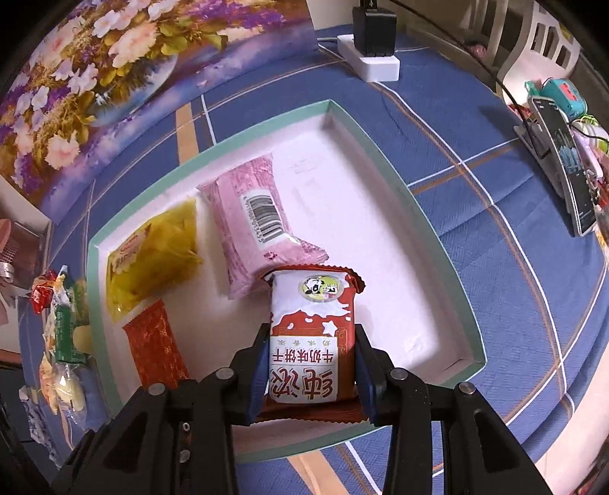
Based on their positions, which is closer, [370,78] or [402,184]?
[402,184]

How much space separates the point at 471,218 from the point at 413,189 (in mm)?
54

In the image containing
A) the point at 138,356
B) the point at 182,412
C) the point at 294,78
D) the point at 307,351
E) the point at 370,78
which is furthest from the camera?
the point at 294,78

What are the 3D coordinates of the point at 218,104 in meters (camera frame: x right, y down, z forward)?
(-0.117, -0.213, 0.233)

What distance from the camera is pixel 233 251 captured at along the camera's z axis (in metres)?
0.13

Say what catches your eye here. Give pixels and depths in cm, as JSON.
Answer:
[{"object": "cow emblem", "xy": [321, 289], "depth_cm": 10.7}]

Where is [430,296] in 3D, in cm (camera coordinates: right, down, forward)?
(8.2, 1.9, 14.1)

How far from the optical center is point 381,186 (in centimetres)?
15.9

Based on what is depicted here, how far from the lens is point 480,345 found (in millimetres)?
106

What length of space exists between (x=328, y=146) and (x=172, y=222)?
0.14m

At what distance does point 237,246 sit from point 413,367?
0.14m

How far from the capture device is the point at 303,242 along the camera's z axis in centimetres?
13.3

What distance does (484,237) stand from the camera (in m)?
0.15

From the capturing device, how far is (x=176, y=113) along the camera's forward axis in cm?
24.8

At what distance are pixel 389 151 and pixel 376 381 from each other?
0.596ft

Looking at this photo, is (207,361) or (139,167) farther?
(139,167)

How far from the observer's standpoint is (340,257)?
0.16 m

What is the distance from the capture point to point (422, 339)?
13.7cm
